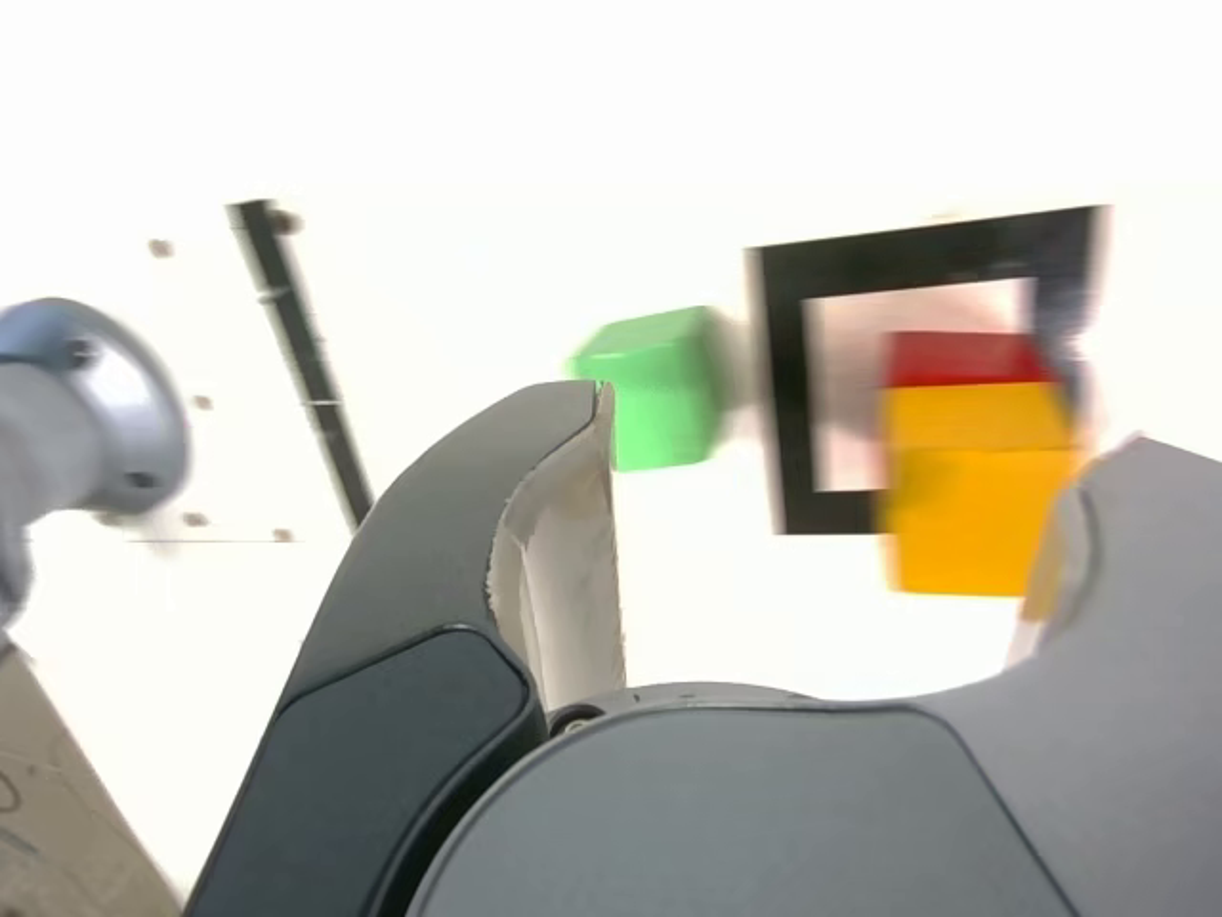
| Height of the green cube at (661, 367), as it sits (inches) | 1.6 |
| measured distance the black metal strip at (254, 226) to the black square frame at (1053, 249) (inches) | 10.8 |
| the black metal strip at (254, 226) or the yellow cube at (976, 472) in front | yellow cube |
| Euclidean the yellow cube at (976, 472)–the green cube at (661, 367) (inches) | 3.5 |
